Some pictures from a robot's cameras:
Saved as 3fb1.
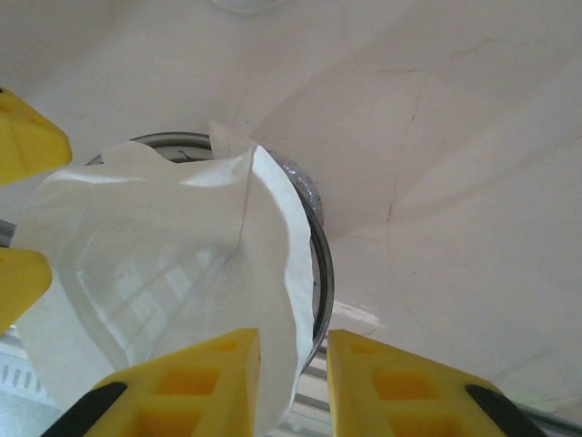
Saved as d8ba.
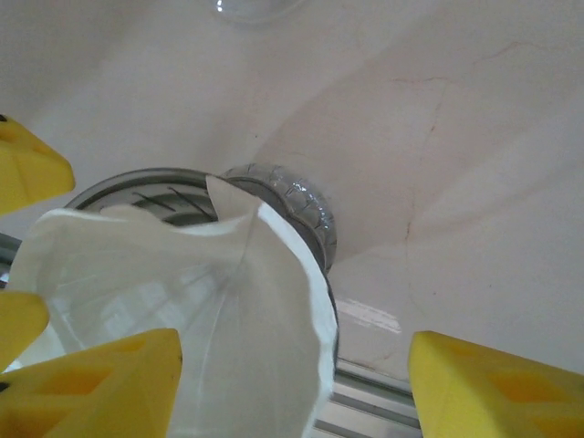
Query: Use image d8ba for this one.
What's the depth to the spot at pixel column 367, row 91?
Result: around 260 mm
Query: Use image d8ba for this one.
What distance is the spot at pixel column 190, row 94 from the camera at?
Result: around 272 mm
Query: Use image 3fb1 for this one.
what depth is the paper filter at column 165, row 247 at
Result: around 130 mm
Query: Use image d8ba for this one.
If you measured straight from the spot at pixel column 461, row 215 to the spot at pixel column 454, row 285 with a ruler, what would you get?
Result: around 54 mm
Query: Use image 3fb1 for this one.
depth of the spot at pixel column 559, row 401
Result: around 311 mm
